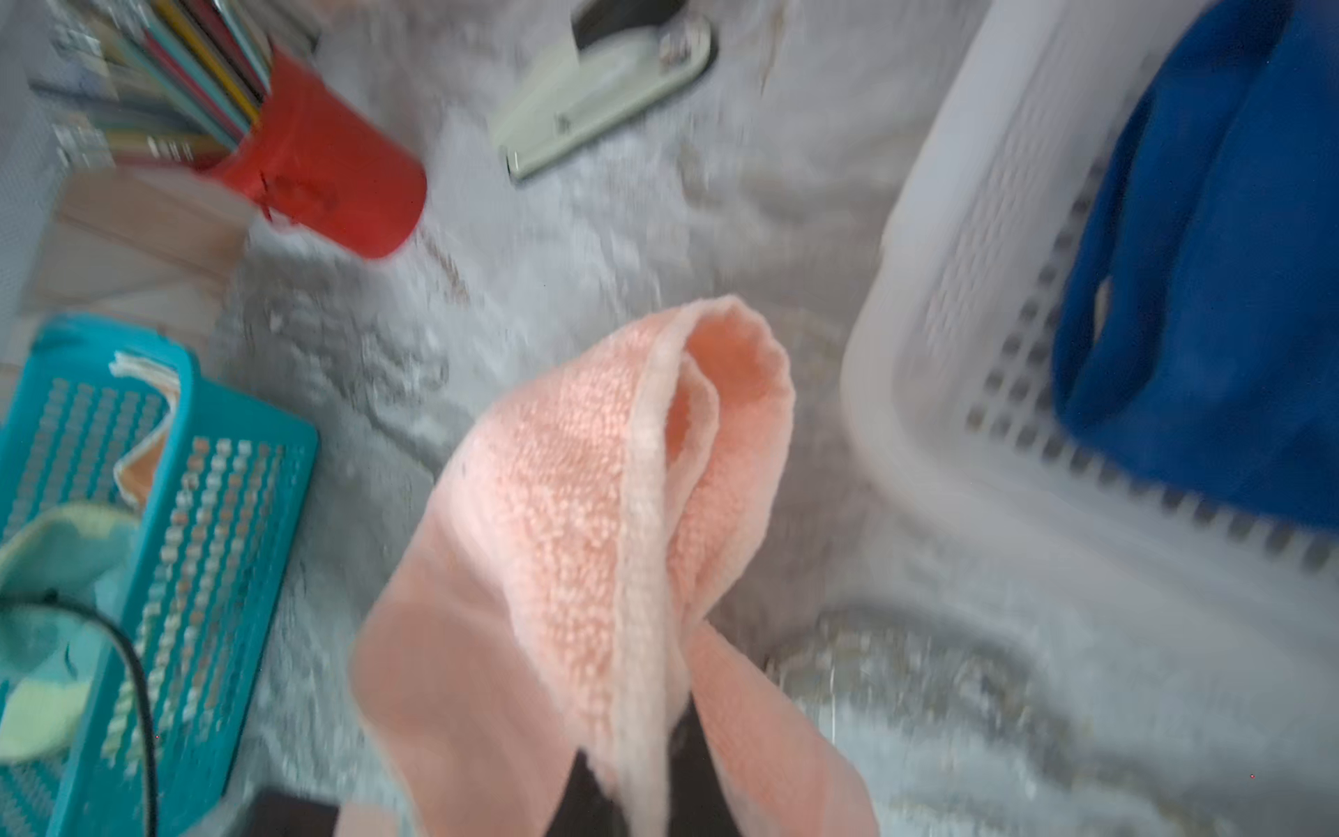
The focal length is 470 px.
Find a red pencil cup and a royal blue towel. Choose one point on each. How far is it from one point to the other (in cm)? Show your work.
Red pencil cup: pixel (314, 167), depth ≈ 30.1 cm
Royal blue towel: pixel (1192, 199), depth ≈ 16.9 cm
Offset across the image ≈ 41.5 cm
Depth offset = 30.1 - 16.9 = 13.2 cm
Total distance = sqrt(offset across the image^2 + depth offset^2) = sqrt(41.5^2 + 13.2^2) = 43.5 cm
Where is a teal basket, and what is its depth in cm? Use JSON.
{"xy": [239, 455], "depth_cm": 31.1}
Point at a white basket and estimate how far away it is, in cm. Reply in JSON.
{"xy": [1006, 231], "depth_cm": 21.3}
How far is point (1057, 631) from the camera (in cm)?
18.6
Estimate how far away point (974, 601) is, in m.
0.197
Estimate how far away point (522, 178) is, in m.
0.334
